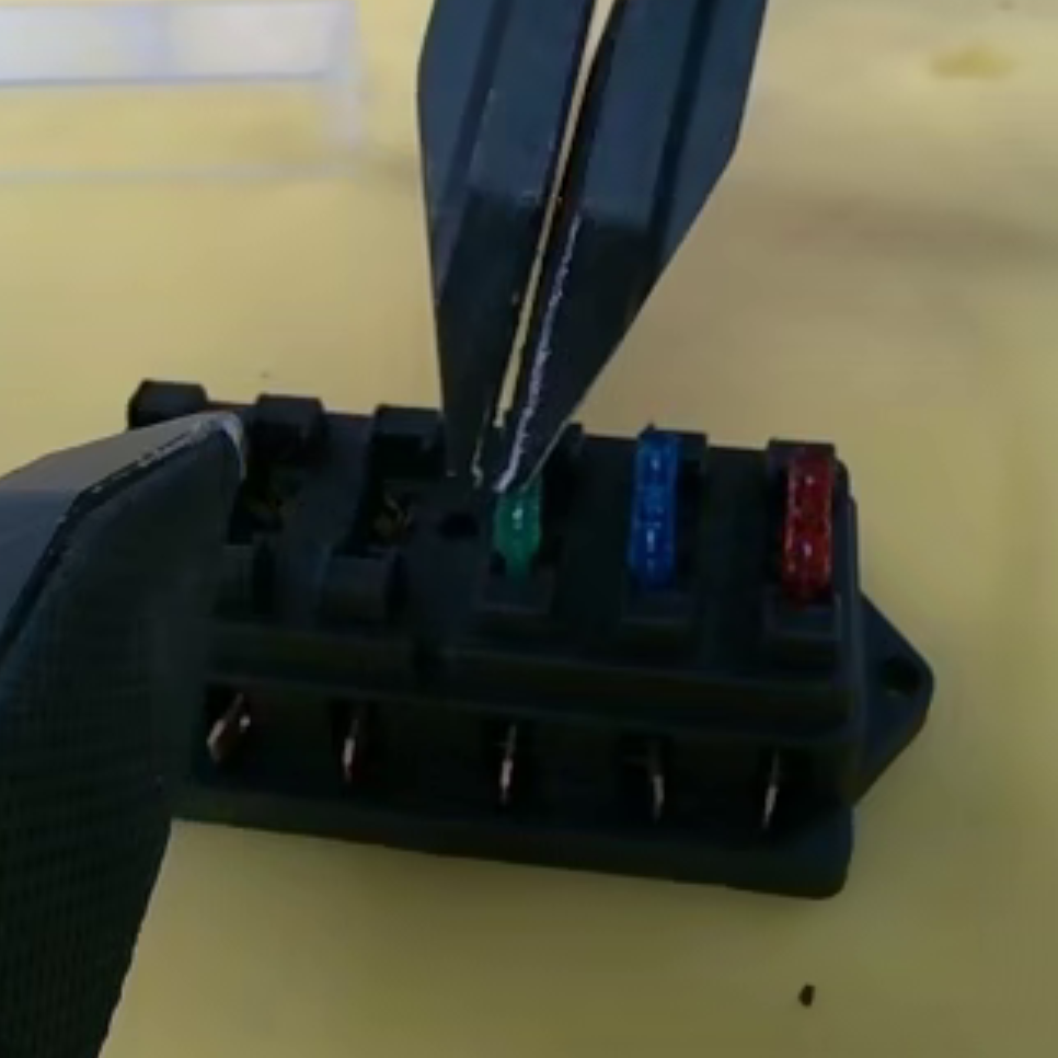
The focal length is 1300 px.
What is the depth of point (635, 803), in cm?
14.3
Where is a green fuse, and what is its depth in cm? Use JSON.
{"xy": [517, 517], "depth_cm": 13.9}
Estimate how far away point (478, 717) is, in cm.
14.0
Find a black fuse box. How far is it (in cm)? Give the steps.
Position in the image: (409, 691)
Opposite edges: (542, 862), (593, 438)
Size in pixels = sqrt((593 - 542)^2 + (862 - 438)^2) = 427 px
Actual size ≈ 4.9 cm
Distance from the camera = focal length * actual size / size in pixels = 1300 * 4.9 / 427 = 14.9 cm
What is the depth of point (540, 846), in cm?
14.4
